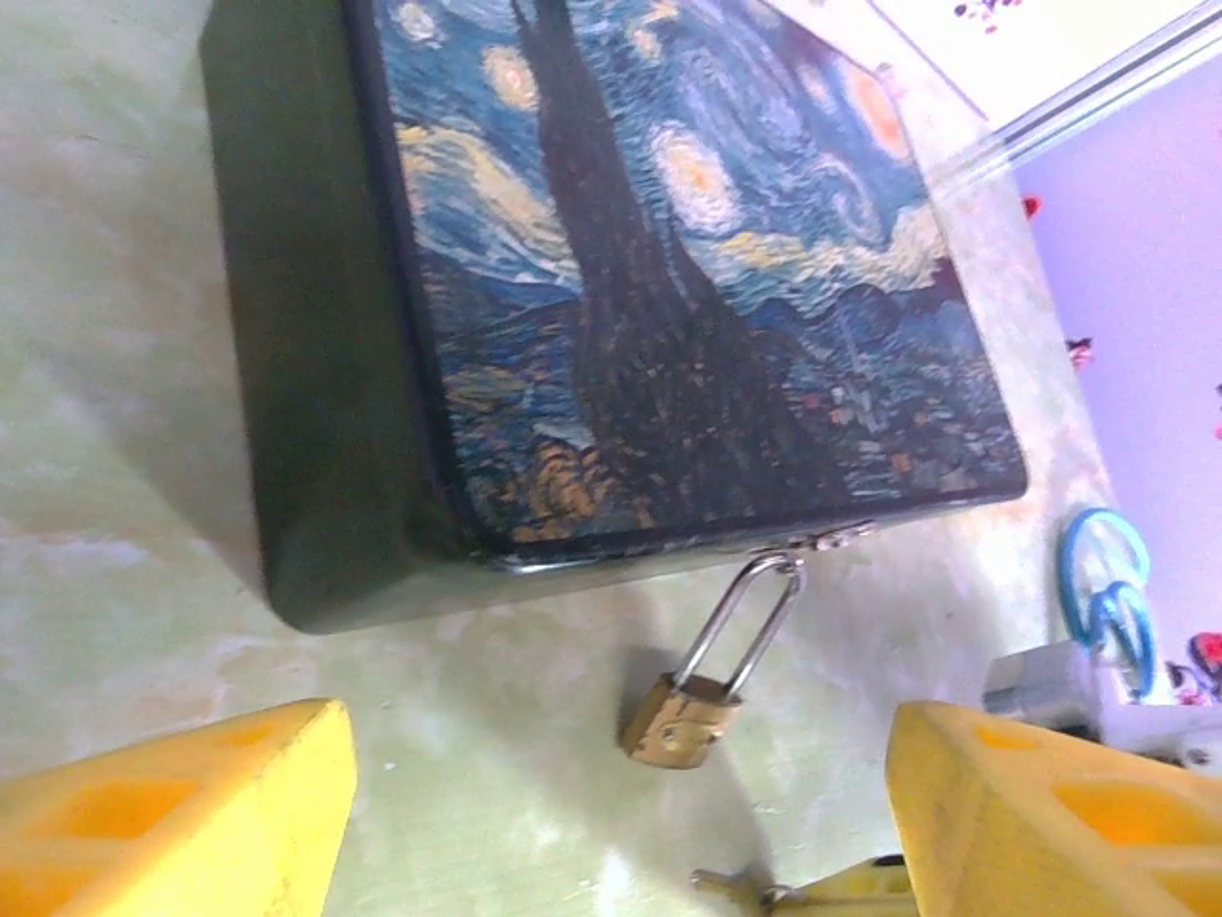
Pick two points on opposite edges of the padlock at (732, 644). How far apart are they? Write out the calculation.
Physical size ≈ 7.4 cm
Edges: (652, 765), (792, 555)
Size in the image = sqrt((792 - 652)^2 + (765 - 555)^2) = 252 px
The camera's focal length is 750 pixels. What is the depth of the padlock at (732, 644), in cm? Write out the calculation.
Distance = focal length * physical size / size in the image = 750 * 7.4 / 252 = 22.0 cm
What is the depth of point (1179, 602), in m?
0.642
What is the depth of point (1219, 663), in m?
0.617
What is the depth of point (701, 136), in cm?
19.5
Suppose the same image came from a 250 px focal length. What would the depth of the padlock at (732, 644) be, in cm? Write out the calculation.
Distance = focal length * physical size / size in the image = 250 * 7.4 / 252 = 7.3 cm
